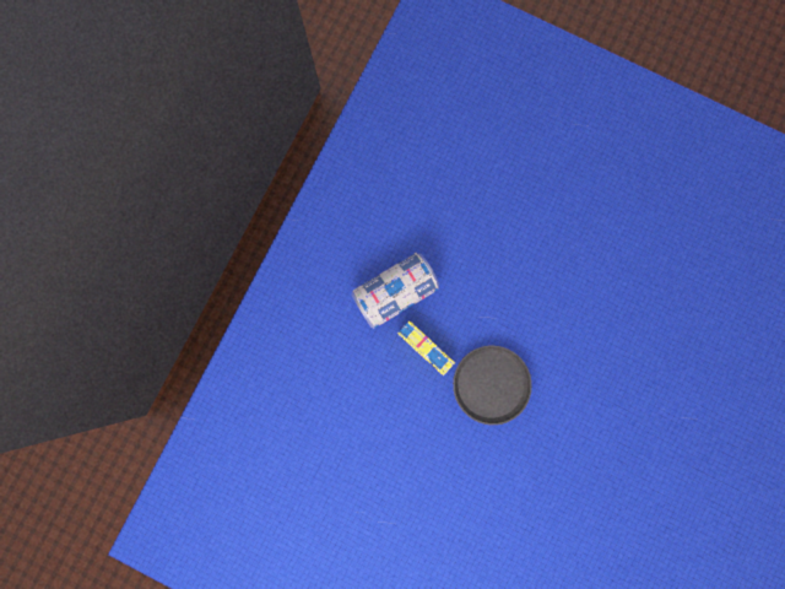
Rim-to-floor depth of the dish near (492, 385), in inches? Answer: 0.6 in
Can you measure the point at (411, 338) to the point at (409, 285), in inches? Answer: 3.3 in
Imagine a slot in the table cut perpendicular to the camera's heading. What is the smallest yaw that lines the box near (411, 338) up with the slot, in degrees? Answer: 43 deg
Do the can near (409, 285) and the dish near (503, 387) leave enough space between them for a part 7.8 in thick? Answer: no
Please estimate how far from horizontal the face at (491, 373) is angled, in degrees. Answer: 0 deg
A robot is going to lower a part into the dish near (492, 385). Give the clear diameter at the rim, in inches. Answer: 4.5 in
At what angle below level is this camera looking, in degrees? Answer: 84 deg
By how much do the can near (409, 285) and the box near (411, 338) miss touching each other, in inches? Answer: 0.7 in
